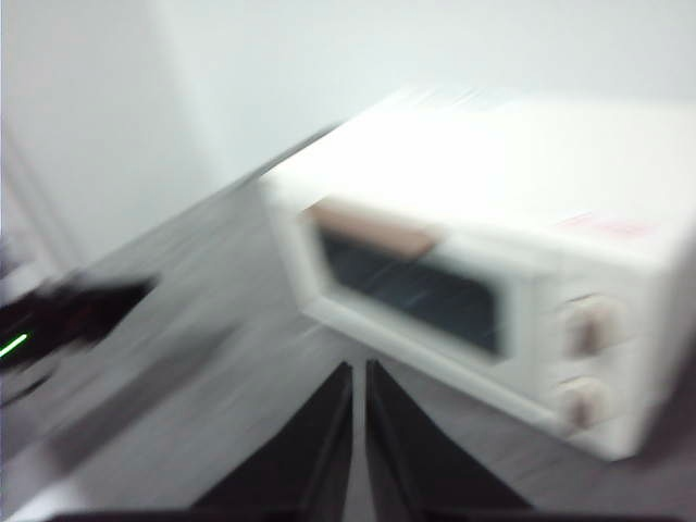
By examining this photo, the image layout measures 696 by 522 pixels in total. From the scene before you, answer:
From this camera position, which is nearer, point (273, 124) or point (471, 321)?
point (471, 321)

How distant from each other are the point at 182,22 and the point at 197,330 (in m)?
0.792

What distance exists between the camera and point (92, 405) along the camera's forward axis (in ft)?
1.842

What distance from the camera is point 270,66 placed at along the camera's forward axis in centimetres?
102.0

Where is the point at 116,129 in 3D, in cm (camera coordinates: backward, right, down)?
(-120.0, -58.4, -31.6)

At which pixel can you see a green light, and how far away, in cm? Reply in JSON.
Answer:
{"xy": [16, 344], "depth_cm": 41.9}

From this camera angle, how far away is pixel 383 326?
1.636ft

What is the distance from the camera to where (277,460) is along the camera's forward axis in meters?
0.077

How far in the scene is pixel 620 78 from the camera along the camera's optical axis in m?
0.640

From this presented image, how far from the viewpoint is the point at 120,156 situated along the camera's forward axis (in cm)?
122.6

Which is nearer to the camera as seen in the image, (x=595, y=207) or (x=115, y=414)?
(x=595, y=207)

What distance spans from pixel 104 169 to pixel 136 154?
0.083 m

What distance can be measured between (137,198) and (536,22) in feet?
3.435

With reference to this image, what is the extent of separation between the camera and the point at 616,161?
0.352 m

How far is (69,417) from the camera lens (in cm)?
55.5

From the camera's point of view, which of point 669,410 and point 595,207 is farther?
point 669,410

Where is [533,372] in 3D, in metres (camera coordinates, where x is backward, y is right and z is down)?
(-0.372, 0.133, 0.085)

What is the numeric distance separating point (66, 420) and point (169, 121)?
912mm

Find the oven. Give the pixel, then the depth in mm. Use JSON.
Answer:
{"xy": [489, 272], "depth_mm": 346}
